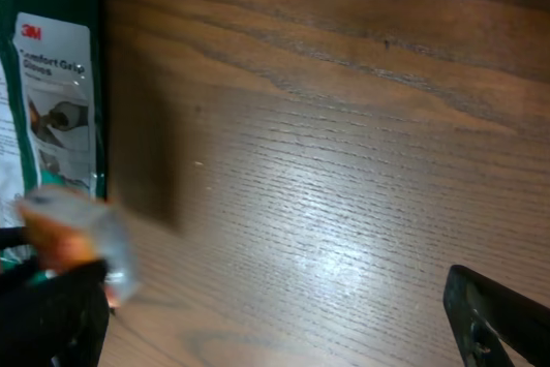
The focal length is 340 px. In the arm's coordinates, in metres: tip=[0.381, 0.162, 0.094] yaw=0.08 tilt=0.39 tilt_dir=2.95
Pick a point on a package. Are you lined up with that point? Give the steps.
Package: at (32, 47)
Going straight down, the gripper lands at: (337, 185)
Offset right in the image ≈ -0.205 m
Offset up in the image ≈ 0.076 m
Image right, in the arm's axes = (cos(yaw), sin(yaw)) = (cos(0.08), sin(0.08)) = (0.997, 0.080)
Image up, in the arm's axes = (-sin(yaw), cos(yaw)) = (-0.080, 0.997)
Move = offset right × image right + offset up × image up = -0.205 × (0.997, 0.080) + 0.076 × (-0.080, 0.997) = (-0.210, 0.059) m
New position = tip + move = (0.381, 0.162) + (-0.210, 0.059) = (0.171, 0.221) m
Length of the move = √((-0.210)² + 0.059²) = 0.218 m
Lined up (within 0.02 m)? 0.218 ≥ 0.02, so no
